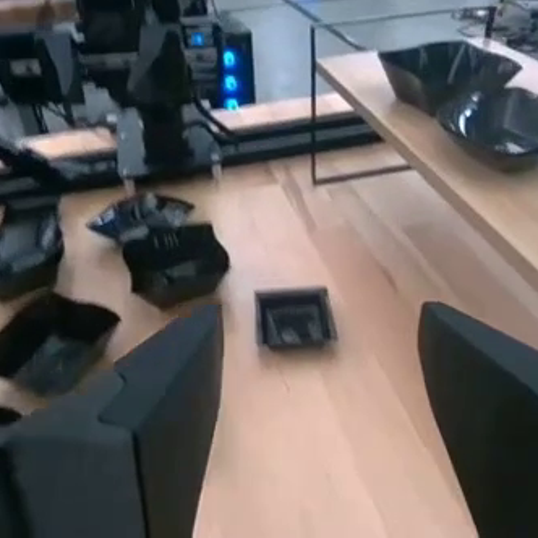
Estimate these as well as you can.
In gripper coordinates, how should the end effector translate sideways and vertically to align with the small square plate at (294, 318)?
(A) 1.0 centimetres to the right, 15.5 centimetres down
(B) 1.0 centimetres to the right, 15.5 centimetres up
A

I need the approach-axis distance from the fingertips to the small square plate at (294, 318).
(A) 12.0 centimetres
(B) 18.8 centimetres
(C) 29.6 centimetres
C

